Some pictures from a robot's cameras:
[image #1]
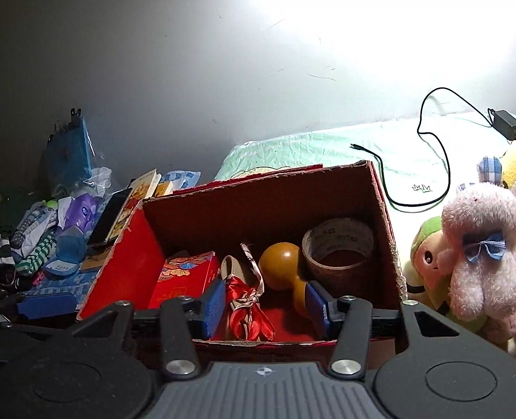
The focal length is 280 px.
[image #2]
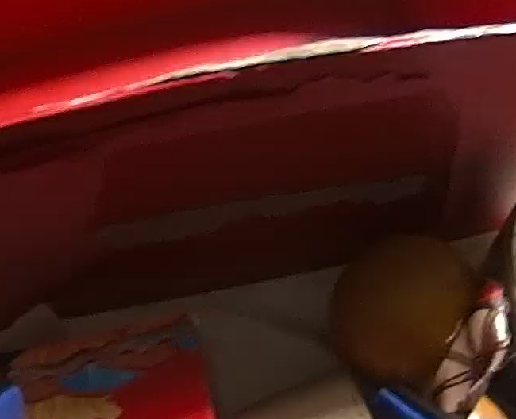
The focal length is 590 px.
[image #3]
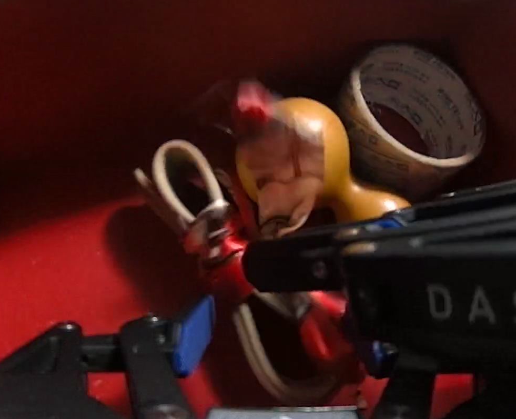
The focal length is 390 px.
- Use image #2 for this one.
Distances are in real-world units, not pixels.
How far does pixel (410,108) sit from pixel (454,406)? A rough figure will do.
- Pixel (410,108) lies at a distance from pixel (454,406) of about 10 cm.
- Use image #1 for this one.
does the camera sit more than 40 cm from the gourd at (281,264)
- No
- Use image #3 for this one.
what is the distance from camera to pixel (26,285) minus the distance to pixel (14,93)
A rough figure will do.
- From the camera, pixel (26,285) is more distant than pixel (14,93) by 4 cm.
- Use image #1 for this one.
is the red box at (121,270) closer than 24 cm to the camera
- No
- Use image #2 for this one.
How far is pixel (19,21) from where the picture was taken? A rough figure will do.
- The depth at pixel (19,21) is 33 cm.
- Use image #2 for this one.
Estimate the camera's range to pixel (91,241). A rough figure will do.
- From where the picture was taken, pixel (91,241) is about 20 cm away.
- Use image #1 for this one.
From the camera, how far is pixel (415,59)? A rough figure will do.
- The z-distance from the camera to pixel (415,59) is 49 cm.
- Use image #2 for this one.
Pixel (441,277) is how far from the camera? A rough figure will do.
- In camera coordinates, pixel (441,277) has a depth of 20 cm.
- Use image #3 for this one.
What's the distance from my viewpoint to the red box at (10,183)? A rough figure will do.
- The range from the camera to the red box at (10,183) is 20 cm.
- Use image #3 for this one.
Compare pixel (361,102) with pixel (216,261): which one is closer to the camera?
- Of pixel (361,102) and pixel (216,261), nearest the camera position is pixel (216,261).
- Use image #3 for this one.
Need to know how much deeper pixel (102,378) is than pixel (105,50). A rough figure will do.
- The front-to-back separation from pixel (105,50) back to pixel (102,378) is 3 cm.
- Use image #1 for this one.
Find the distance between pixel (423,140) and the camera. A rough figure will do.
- Pixel (423,140) lies at roughly 50 cm from the camera.
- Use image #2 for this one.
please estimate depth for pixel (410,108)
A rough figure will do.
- Measured from the camera, pixel (410,108) is 17 cm away.
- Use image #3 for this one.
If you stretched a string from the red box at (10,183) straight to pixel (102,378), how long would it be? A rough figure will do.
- The 3D distance between the red box at (10,183) and pixel (102,378) comes to 12 cm.
